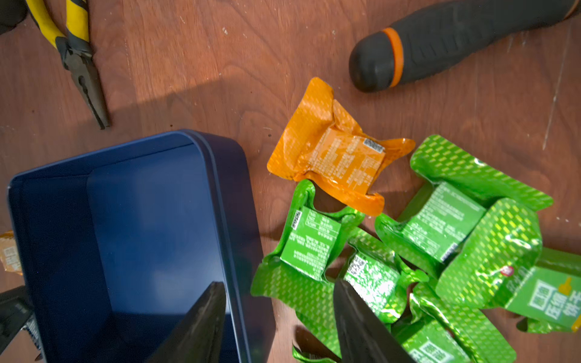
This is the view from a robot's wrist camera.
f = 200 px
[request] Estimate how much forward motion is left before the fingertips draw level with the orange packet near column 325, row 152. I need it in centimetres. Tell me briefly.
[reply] It's 7.5 centimetres.
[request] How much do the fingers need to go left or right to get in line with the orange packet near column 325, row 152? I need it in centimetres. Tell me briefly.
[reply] Probably 2.9 centimetres to the right.
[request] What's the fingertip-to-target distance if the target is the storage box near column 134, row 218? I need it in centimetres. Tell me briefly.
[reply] 18.9 centimetres away.
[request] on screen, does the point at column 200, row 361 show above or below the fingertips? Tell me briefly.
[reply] The point at column 200, row 361 appears below the fingertips in the camera image.
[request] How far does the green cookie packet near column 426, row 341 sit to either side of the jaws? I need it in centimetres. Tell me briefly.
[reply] Should be 9.6 centimetres to the right.
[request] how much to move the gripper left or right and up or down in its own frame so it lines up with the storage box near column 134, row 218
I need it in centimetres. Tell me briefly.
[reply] Move 15.3 centimetres to the left and 3.8 centimetres down.
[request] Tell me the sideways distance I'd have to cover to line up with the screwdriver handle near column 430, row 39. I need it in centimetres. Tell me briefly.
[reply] 8.1 centimetres to the right, roughly.
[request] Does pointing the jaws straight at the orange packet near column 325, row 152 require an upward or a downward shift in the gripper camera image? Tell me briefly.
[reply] Up, in its own frame.
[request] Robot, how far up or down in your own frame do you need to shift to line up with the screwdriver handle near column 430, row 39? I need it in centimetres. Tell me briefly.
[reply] Go 10.2 centimetres up.
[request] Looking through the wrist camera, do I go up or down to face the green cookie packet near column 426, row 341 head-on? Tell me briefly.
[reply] Down, toward the green cookie packet near column 426, row 341.
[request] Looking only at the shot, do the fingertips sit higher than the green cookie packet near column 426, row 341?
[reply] Yes.
